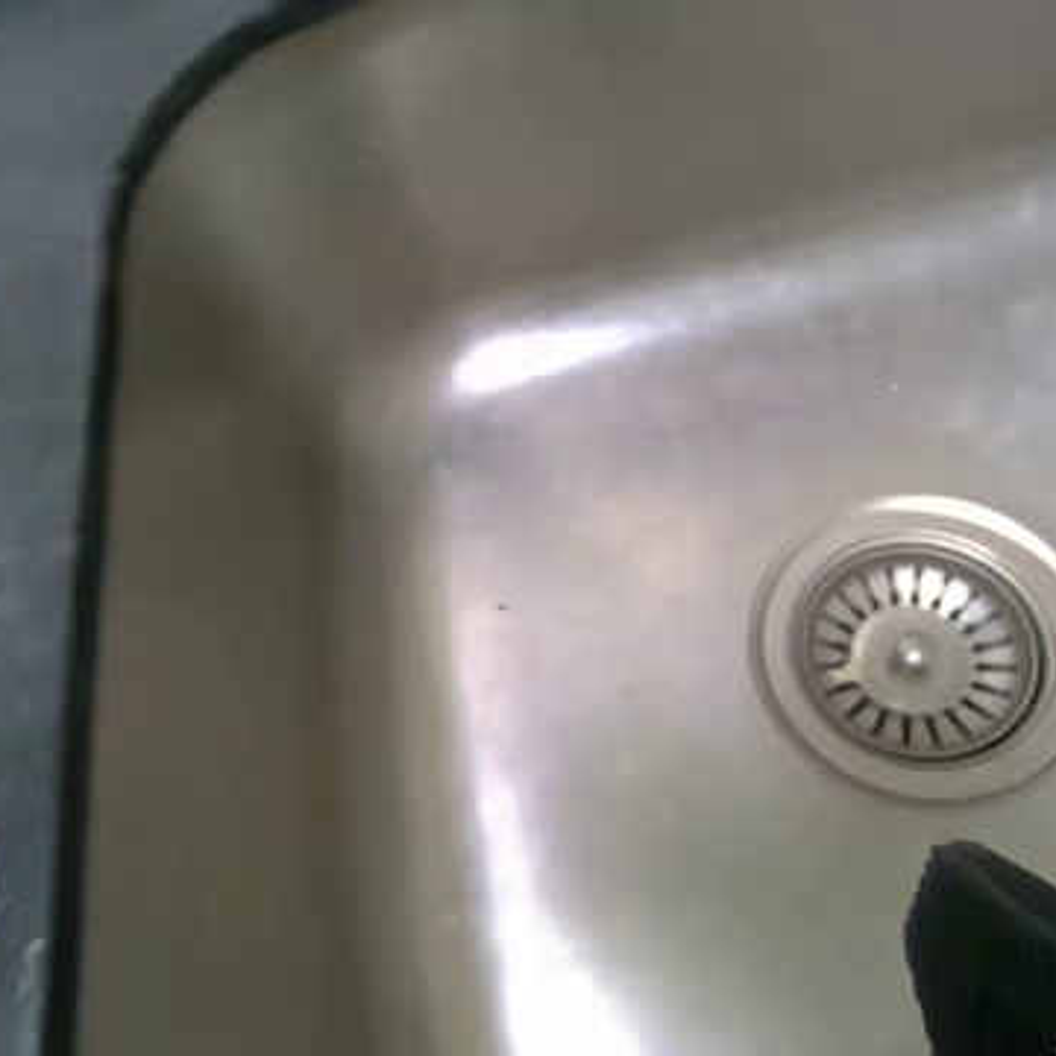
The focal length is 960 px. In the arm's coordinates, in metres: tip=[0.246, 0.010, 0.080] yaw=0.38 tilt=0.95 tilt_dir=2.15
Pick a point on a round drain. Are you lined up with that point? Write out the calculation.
Round drain: at (934, 646)
Going straight down, the gripper lands at: (659, 938)
Gap right in the picture ≈ 0.110 m
Gap up in the picture ≈ 0.106 m
Picture right, in the arm's axes = (cos(yaw), sin(yaw)) = (cos(0.38), sin(0.38)) = (0.929, 0.371)
Picture up, in the arm's axes = (-sin(yaw), cos(yaw)) = (-0.371, 0.929)
Move = gap right × picture right + gap up × picture up = 0.110 × (0.929, 0.371) + 0.106 × (-0.371, 0.929) = (0.063, 0.139) m
Target = tip + move = (0.246, 0.010) + (0.063, 0.139) = (0.309, 0.149) m
Length of the move = √(0.063² + 0.139²) = 0.153 m
Lined up (within 0.02 m)? 0.153 ≥ 0.02, so no
